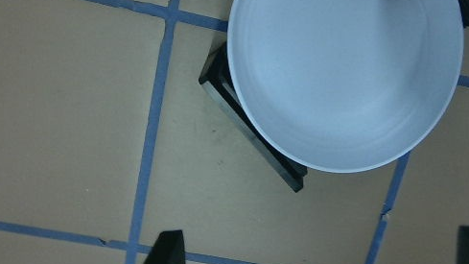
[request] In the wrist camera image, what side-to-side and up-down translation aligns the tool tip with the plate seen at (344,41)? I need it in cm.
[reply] Right 4cm; up 6cm.
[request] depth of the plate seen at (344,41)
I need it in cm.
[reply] 38cm.
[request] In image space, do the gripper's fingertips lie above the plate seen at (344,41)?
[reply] No.
